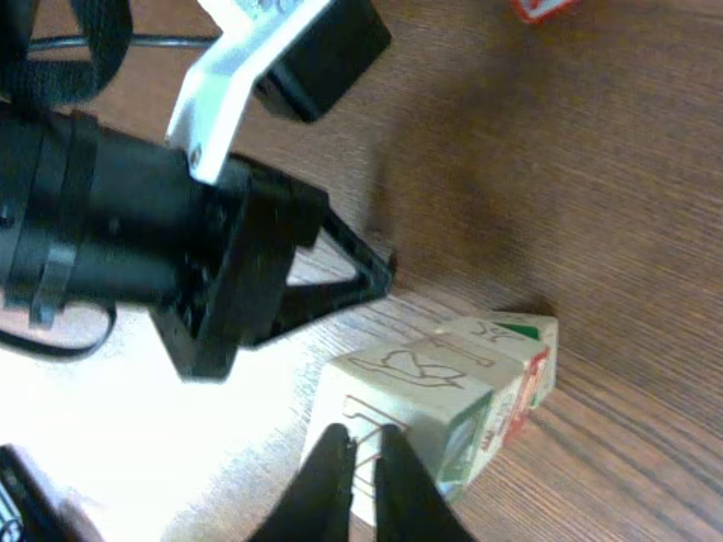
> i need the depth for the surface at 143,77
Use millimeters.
approximately 337 mm
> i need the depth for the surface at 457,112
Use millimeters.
approximately 216 mm
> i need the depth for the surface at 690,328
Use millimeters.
approximately 172 mm
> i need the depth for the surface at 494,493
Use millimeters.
approximately 212 mm
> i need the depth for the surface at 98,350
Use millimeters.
approximately 371 mm
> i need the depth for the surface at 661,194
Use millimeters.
approximately 175 mm
